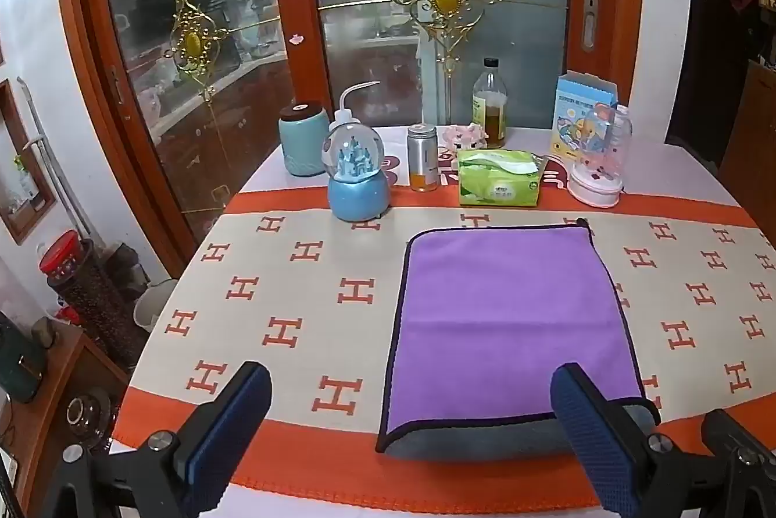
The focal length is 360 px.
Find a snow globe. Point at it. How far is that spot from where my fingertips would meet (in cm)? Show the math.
Where the fingertips would meet: at (406, 360), depth ≈ 13.1 cm
Snow globe: at (354, 178), depth ≈ 53.7 cm
Ahead = object depth - fingertip depth = 53.7 - 13.1 = 40.6 cm
Right of the fingertips ≈ -8.0 cm
Down from the fingertips ≈ -17.1 cm
Distance = sqrt(ahead^2 + right^2 + down^2) = sqrt(40.6^2 + (-8.0)^2 + (-17.1)^2) = 44.8 cm
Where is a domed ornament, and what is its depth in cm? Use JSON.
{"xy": [601, 158], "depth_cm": 53.5}
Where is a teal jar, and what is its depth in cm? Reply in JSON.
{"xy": [302, 138], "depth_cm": 64.7}
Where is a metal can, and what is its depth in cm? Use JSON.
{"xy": [422, 158], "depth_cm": 59.6}
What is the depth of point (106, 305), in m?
1.033
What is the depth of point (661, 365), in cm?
35.0
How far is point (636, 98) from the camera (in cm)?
73.7
